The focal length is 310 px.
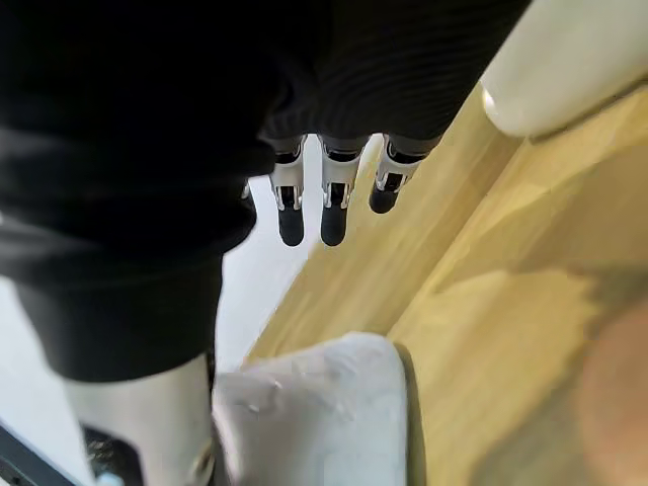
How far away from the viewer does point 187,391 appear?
0.179 feet

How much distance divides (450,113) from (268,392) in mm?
107

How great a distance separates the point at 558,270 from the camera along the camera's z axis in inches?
2.85

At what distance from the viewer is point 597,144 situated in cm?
8.9

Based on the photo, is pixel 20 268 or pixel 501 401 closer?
pixel 20 268

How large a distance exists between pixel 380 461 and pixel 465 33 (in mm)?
103

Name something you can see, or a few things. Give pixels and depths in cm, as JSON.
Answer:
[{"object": "grey slipper", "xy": [315, 405], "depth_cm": 11.0}]

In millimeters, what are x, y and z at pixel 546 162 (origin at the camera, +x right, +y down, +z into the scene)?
(89, -35, 117)

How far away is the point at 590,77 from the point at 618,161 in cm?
4.7

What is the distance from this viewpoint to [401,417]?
0.103 m

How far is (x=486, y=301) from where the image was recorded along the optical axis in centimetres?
9.7

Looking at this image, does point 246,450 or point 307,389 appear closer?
point 246,450

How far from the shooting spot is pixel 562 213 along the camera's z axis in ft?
0.279

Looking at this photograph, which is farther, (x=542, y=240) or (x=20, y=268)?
(x=542, y=240)

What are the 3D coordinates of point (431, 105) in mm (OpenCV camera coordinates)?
(25, -32, 66)

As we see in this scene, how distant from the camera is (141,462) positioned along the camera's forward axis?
5.2 centimetres

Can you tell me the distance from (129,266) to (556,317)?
8.0cm

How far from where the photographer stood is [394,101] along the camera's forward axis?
6.3cm
